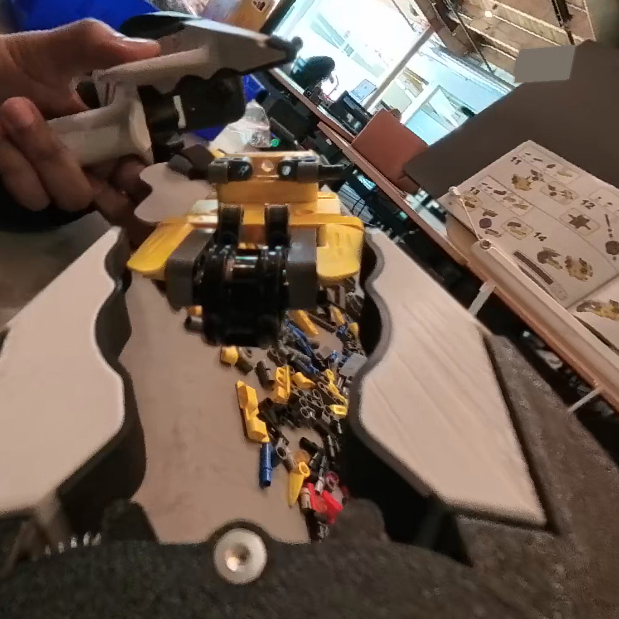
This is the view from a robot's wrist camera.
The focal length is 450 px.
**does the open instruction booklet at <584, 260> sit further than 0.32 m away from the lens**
Yes.

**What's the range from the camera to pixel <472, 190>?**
0.560 m.

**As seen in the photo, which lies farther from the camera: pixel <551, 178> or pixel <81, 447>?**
Pixel <551, 178>.

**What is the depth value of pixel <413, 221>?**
2.139 m.

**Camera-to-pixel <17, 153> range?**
0.185 m.

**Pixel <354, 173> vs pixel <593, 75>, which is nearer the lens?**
Pixel <593, 75>.

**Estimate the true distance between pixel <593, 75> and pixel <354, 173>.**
2.103 m.

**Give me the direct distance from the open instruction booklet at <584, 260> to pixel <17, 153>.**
0.505 m.

